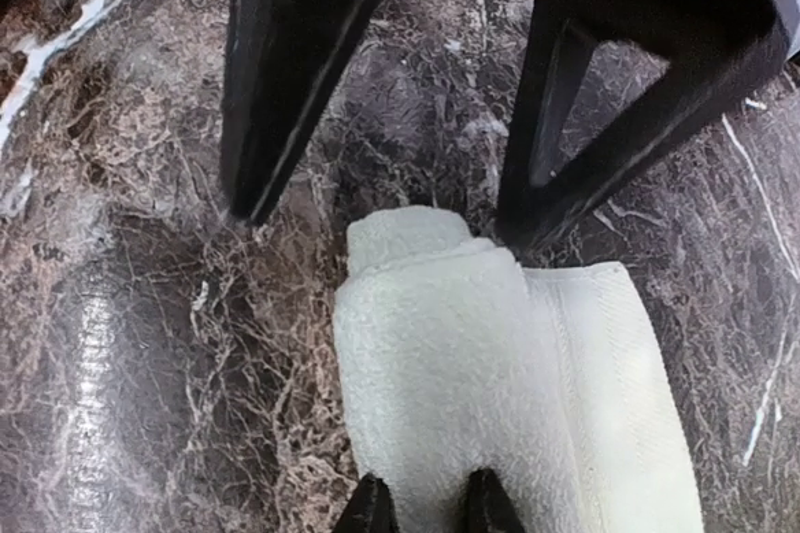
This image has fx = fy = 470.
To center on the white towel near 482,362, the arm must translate right.
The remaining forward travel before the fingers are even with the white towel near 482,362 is 11 mm.
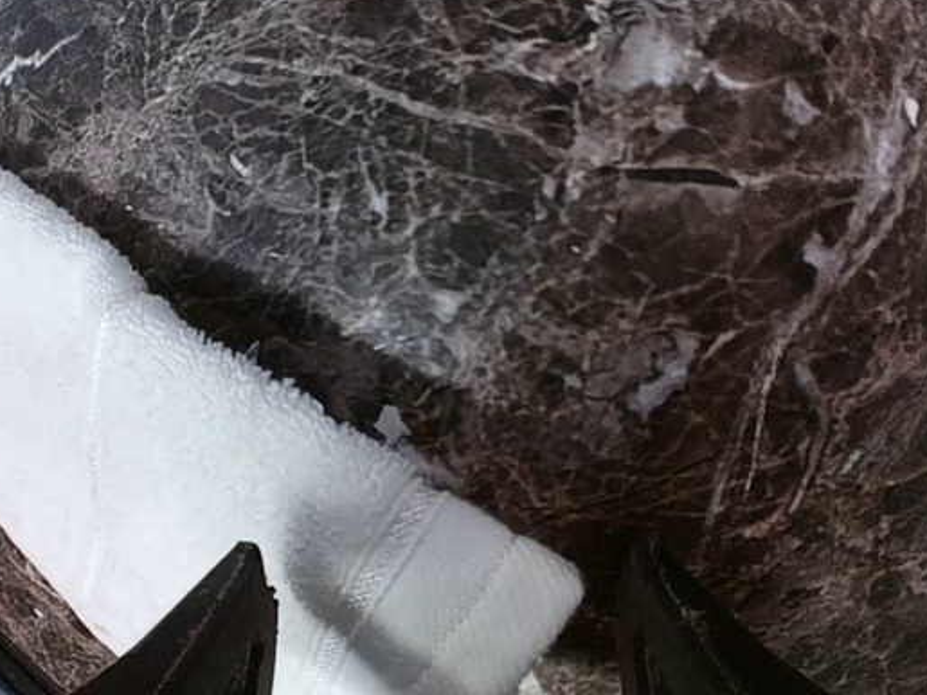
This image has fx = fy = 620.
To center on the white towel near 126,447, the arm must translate left.
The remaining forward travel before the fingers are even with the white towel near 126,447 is 36 mm.
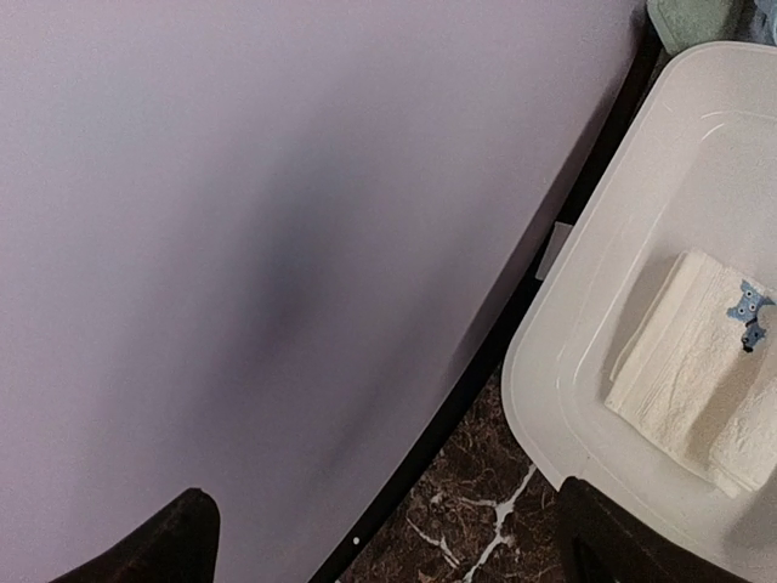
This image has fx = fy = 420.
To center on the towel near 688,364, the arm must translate right.
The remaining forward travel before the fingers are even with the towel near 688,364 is 134 mm.
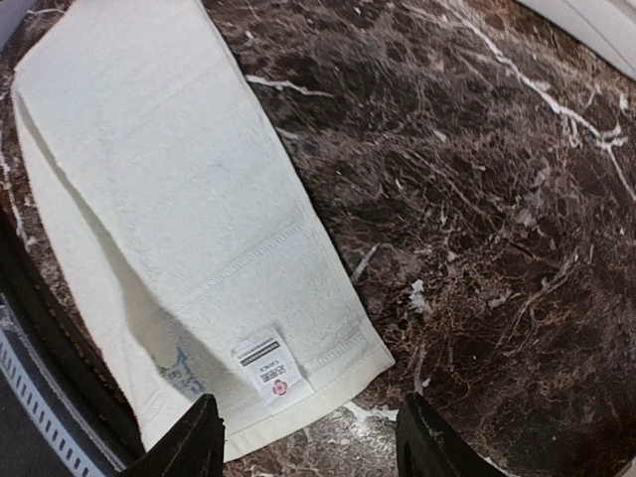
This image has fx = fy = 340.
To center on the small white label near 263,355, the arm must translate left.
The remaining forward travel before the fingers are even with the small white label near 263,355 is 77 mm.
